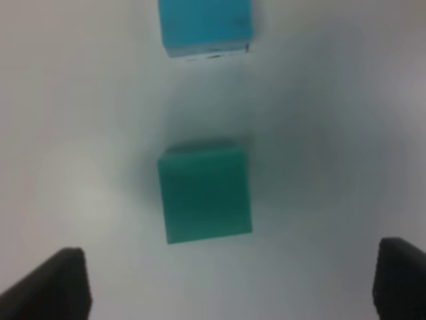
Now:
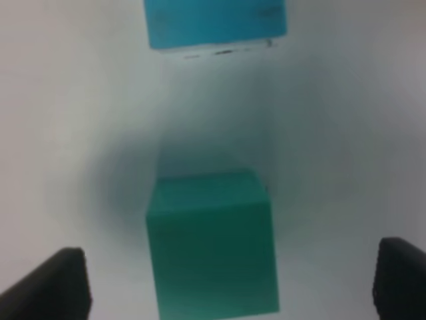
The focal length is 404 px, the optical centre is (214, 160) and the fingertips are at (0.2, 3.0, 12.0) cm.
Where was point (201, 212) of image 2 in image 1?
[197, 158]
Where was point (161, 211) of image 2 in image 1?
[168, 158]
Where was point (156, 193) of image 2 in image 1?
[166, 152]
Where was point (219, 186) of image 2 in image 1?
[210, 149]
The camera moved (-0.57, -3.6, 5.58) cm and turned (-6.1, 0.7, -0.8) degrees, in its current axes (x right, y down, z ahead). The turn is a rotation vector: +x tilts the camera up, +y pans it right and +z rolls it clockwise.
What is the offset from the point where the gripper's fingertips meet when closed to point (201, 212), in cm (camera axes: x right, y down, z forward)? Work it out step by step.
In image 1: (197, 158)
Lens distortion: small
Without the rotation = (197, 158) rotated by (6.1, -0.7, 0.8) degrees = (192, 115)
Shift in y = 115 - 212 = -97 px
Pixels from centre = 115 - 160 = -45 px
Depth = (focal length * move down - pixels from centre * move ahead) / shift = (404 * (-3.6) - (-45) * 5.58) / (-97) = (-1454.4 - (-251.1)) / (-97) = -1203.3 / (-97) = 12.4 cm
Right of the camera = (x - centre x) * depth / focal length = (201 - 214) * 12.4 / 404 = -0.4 cm
Down from the camera = (y - centre y) * depth / focal length = (212 - 160) * 12.4 / 404 = 1.6 cm
Offset = (right, down, depth) - fingertips = (-0.4, 1.6, 12.4) - (0.2, 3.0, 12.0) = (-0.6, -1.4, 0.4) cm
Between the fingers? maybe
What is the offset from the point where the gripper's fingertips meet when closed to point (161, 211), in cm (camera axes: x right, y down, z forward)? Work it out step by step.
In image 1: (168, 158)
Lens distortion: small
Without the rotation = (168, 158) rotated by (6.1, -0.7, 0.8) degrees = (163, 114)
Shift in y = 114 - 211 = -97 px
Pixels from centre = 114 - 160 = -46 px
Depth = (focal length * move down - pixels from centre * move ahead) / shift = (404 * (-3.6) - (-46) * 5.58) / (-97) = (-1454.4 - (-256.68)) / (-97) = -1197.72 / (-97) = 12.3 cm
Right of the camera = (x - centre x) * depth / focal length = (161 - 214) * 12.3 / 404 = -1.6 cm
Down from the camera = (y - centre y) * depth / focal length = (211 - 160) * 12.3 / 404 = 1.6 cm
Offset = (right, down, depth) - fingertips = (-1.6, 1.6, 12.3) - (0.2, 3.0, 12.0) = (-1.8, -1.4, 0.3) cm
Between the fingers? maybe
